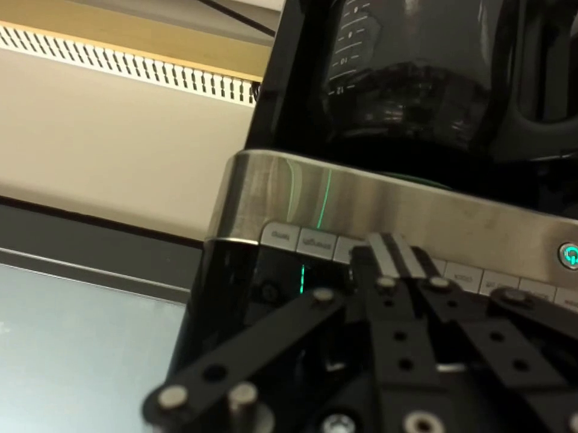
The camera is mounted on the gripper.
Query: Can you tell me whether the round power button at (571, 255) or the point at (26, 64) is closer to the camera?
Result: The round power button at (571, 255)
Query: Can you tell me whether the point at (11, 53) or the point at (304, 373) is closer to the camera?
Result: The point at (304, 373)
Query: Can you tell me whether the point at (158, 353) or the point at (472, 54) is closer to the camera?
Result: The point at (472, 54)
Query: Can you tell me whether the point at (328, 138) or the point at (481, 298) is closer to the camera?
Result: The point at (481, 298)
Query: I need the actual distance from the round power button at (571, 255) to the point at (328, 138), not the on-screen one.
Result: Roughly 0.141m
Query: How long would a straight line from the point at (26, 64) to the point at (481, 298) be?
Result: Roughly 0.644m
